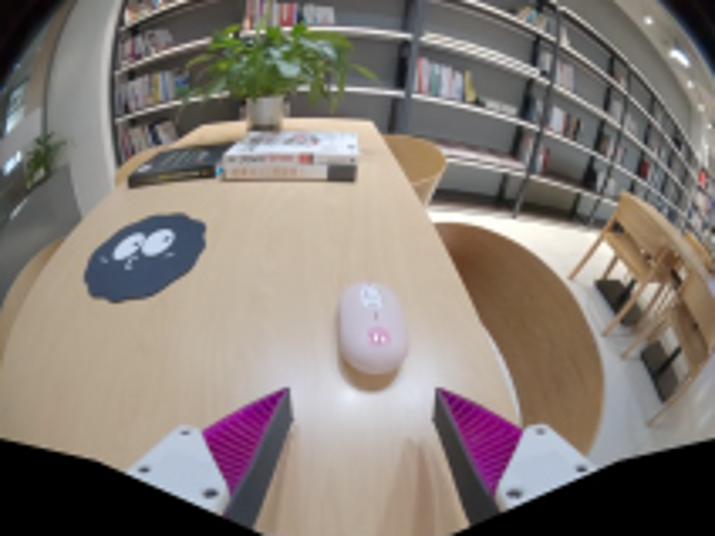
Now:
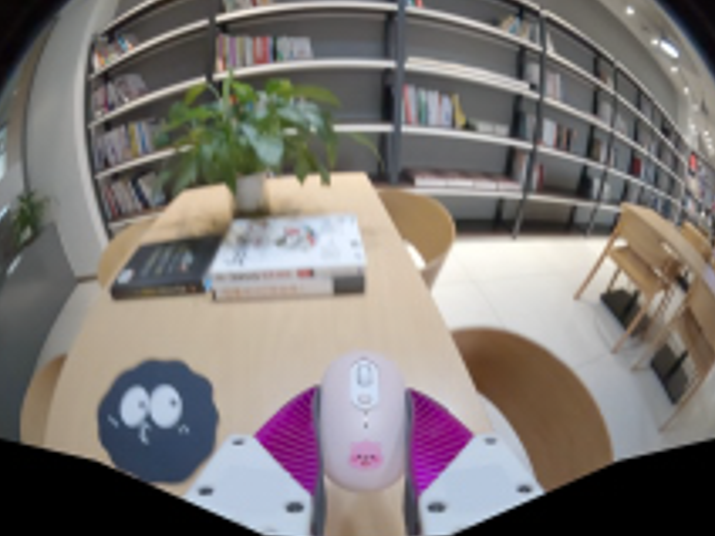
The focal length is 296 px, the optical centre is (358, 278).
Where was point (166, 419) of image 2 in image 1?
[156, 250]
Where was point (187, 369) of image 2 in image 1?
[186, 217]
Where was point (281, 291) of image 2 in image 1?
[282, 173]
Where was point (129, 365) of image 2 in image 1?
[133, 221]
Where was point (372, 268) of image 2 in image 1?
[364, 169]
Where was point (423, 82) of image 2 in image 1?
[437, 56]
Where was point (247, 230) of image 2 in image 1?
[260, 136]
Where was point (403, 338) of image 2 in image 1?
[383, 211]
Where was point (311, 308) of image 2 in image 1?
[306, 187]
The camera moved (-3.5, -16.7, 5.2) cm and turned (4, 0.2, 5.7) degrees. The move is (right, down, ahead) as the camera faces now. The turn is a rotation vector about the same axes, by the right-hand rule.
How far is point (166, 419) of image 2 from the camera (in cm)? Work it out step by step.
Same point in image 1: (156, 250)
Lens distortion: too large to triangulate
Depth ≈ 28.3 cm
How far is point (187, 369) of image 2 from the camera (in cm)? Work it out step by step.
Same point in image 1: (186, 217)
Lens distortion: too large to triangulate
Depth ≈ 35.2 cm
